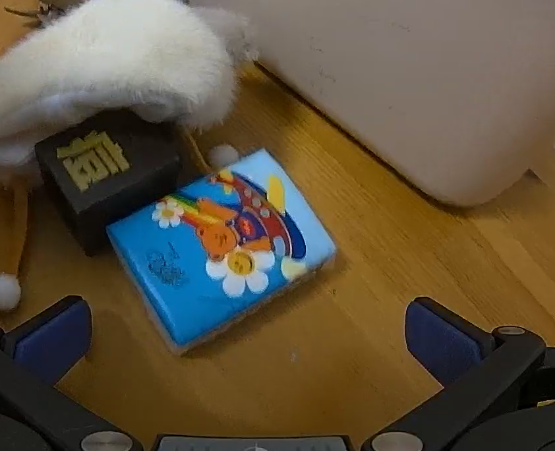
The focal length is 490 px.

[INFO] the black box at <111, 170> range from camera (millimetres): 153
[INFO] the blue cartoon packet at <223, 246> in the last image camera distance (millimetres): 162
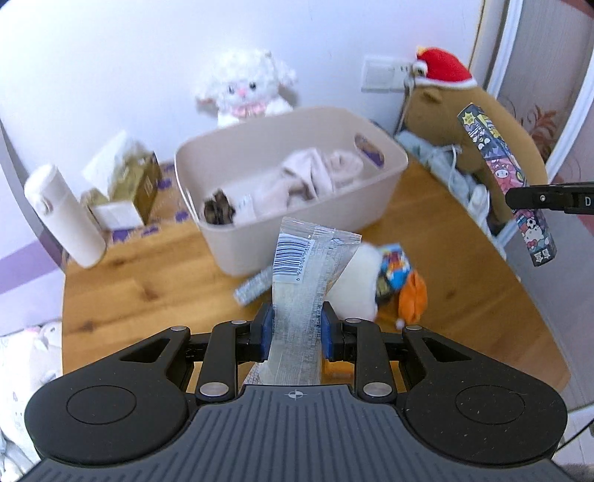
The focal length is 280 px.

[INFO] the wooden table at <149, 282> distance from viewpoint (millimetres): 358
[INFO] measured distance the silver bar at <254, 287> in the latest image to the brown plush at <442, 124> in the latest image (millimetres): 532
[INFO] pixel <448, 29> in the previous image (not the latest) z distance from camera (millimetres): 143
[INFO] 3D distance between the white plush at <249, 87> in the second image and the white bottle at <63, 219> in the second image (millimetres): 353
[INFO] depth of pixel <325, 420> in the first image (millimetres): 162
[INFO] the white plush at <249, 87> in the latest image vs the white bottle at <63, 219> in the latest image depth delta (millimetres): 90
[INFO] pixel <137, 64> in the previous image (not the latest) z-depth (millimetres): 146
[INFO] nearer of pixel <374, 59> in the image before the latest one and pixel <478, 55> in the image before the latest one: pixel <478, 55> in the image before the latest one
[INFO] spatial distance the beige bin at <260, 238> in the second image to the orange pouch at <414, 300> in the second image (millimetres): 194
